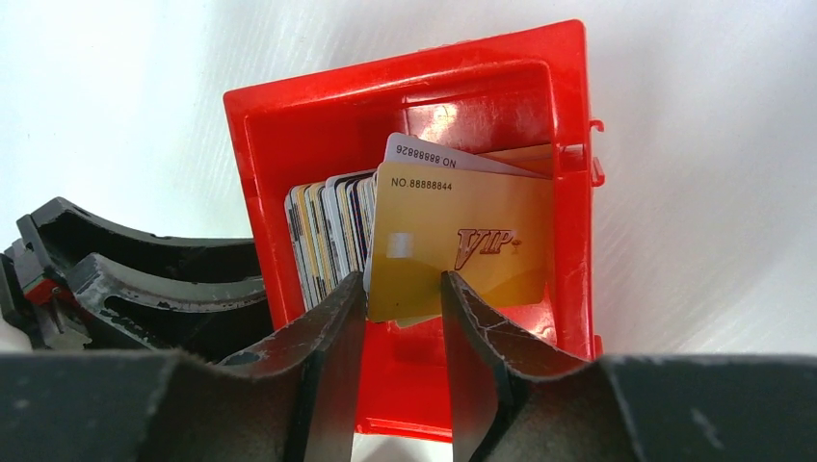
remaining fingertip advance to the gold card at (463, 220): 1.4 cm.
remaining stroke from the gripper tips to the red bin at (484, 95): 8.2 cm.
left or right from the jaws to the red bin at (484, 95): Right.
side shift to align with the gold card at (463, 220): Right: 2.2 cm.
